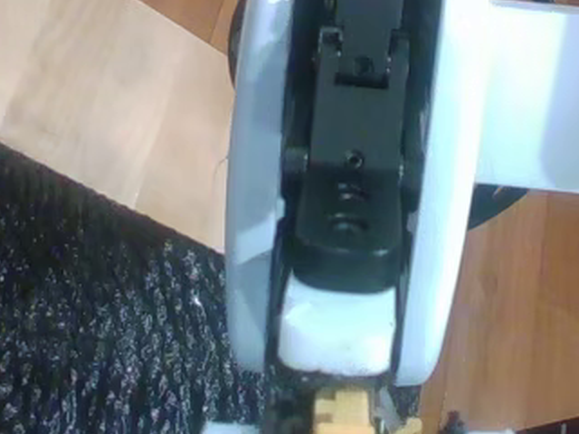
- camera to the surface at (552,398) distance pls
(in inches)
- 78.4 in
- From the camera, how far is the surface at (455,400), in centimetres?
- 184.0 cm
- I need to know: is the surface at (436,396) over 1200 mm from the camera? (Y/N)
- Y
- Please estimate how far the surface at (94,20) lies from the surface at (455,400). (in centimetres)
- 128.8 cm
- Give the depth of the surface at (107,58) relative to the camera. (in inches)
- 27.0 in
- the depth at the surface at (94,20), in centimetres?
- 69.3 cm
